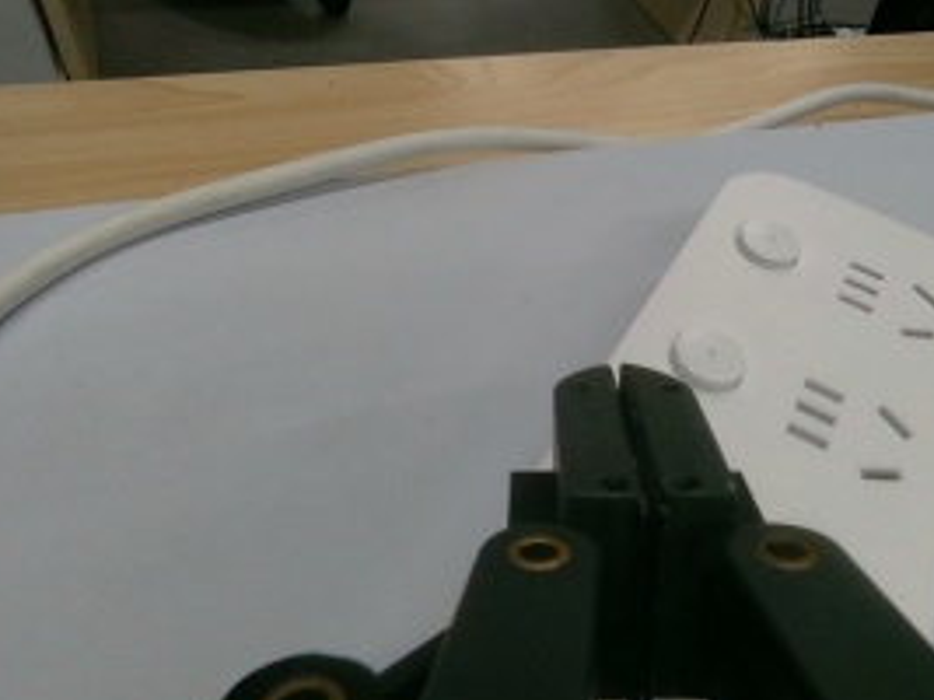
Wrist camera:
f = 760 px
Prompt: Of the right or left border of the picture, which does the power strip sit away from?
Response: Left

Prompt: If this photo were cropped to just its left half, would most of the power strip survive the crop?
Response: No

